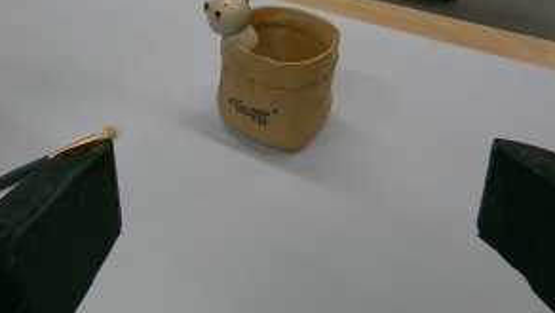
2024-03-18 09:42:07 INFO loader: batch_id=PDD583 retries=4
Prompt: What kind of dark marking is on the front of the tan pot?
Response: Lettering

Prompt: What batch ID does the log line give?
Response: The batch ID in the log line is PDD583.

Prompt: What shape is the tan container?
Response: It is shaped like a small rounded sack with an open top.

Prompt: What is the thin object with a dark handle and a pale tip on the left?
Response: A small brush

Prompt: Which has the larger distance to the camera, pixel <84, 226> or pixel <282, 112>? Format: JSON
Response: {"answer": "pixel <282, 112>"}

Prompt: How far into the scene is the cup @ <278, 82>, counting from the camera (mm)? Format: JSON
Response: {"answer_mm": 252}

